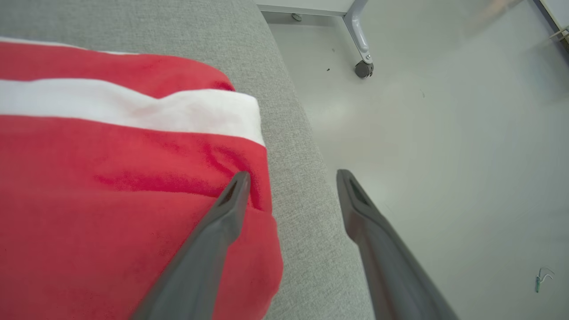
- the spot at 335,234 camera distance (centimetres): 15.7
- the spot at 512,69 distance from viewpoint (centimetres): 152.2
- the spot at 217,23 depth from viewpoint (centimetres): 16.3
- distance from camera to the spot at 295,303 (centimetres): 13.1
- distant one of the spot at 223,40, the spot at 137,46: spot at 223,40
